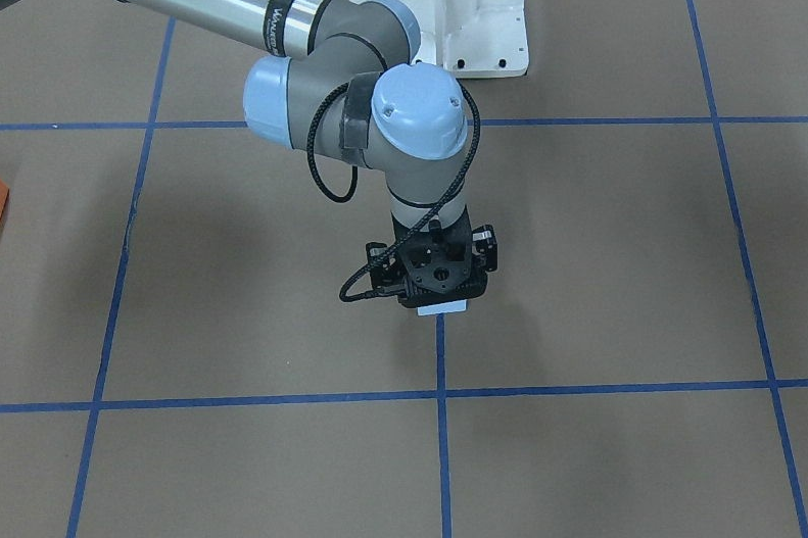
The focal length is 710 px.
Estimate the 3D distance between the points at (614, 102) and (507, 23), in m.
0.20
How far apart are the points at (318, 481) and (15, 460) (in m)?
0.33
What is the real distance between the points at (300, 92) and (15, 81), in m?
0.65
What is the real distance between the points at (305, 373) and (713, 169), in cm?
61.7
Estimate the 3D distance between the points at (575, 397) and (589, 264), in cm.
18.3
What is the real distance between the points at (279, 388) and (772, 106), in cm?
80.1
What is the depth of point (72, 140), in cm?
96.0
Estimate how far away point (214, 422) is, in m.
0.81
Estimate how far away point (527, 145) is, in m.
0.99
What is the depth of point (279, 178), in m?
0.95
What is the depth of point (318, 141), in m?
0.60
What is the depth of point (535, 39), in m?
1.06
